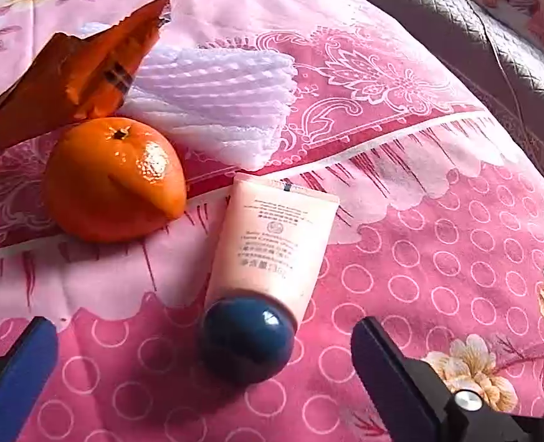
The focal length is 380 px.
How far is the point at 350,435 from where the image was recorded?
121 mm

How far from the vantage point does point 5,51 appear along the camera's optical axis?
23.1 cm

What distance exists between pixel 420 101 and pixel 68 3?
12.80 inches

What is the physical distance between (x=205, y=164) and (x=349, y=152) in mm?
80

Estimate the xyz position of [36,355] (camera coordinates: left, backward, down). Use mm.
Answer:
(62, -85, 38)

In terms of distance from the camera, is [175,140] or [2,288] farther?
[175,140]

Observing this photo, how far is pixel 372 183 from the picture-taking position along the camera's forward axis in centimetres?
19.8

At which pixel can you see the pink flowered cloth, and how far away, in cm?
(424, 282), 16.4 cm

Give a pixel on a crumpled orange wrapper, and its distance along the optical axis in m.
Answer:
(57,88), 0.140 m

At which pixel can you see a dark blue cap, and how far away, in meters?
(247, 338), 0.112 meters

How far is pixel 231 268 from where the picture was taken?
5.13 inches

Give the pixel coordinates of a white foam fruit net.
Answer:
[219,101]

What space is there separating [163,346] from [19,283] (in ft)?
0.226

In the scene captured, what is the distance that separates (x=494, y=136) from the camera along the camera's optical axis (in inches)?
9.60

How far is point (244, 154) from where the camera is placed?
0.582 ft

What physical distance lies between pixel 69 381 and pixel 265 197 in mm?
111

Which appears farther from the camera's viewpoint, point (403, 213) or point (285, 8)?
point (285, 8)

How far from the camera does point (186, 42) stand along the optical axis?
0.850 feet

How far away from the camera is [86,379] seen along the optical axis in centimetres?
11.8

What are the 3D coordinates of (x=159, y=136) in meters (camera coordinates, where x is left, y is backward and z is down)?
(0.049, -0.162, -0.038)

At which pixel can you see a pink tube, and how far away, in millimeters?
(275, 238), 148 millimeters

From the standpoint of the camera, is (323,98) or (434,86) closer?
(323,98)
